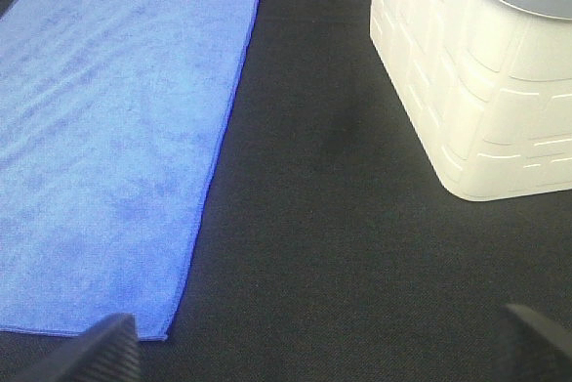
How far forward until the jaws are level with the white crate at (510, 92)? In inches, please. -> About 9 inches along the axis.
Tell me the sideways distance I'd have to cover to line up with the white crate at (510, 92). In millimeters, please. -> About 138 millimeters to the right, I think.
